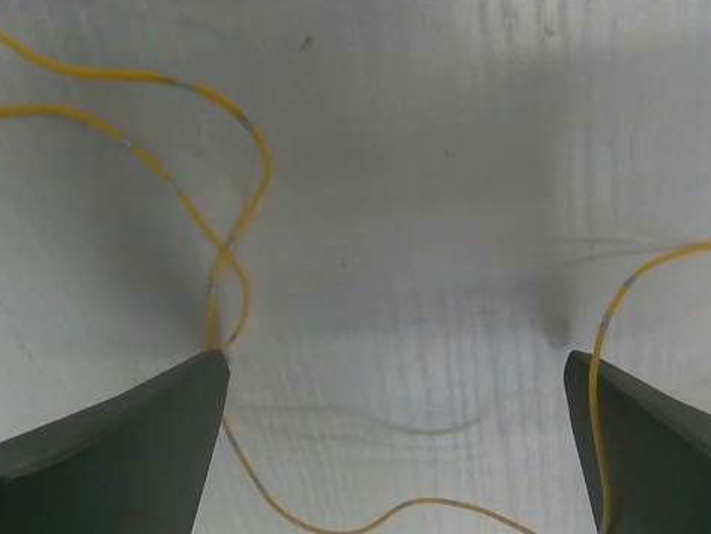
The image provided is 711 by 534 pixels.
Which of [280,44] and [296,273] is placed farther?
[296,273]

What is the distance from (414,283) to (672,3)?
83 millimetres

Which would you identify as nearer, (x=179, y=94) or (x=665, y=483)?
(x=665, y=483)

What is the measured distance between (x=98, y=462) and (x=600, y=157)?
0.118 meters

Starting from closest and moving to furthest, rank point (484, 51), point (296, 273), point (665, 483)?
point (665, 483) < point (484, 51) < point (296, 273)

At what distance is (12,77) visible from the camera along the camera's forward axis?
0.131 m

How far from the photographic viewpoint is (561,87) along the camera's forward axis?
0.125 meters

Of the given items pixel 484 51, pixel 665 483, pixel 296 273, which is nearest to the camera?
pixel 665 483

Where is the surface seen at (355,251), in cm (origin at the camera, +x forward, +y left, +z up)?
(14.5, -0.1, 0.4)

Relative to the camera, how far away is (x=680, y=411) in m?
0.095

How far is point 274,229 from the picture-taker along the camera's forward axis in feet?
0.469

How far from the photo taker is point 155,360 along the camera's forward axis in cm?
16.4

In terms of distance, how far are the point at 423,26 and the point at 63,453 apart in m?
0.101

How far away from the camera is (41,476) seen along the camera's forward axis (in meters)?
0.076

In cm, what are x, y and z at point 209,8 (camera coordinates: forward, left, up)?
(12.2, 2.9, 5.2)

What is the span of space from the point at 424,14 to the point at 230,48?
41 mm

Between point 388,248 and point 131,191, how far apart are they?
62 mm

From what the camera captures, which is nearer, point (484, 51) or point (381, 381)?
point (484, 51)

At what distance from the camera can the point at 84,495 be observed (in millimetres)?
85

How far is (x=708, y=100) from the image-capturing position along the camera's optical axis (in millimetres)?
124

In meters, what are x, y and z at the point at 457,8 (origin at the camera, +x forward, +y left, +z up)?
(0.119, -0.021, 0.052)

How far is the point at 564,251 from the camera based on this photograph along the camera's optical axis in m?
0.142

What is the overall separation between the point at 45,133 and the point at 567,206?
0.396 ft
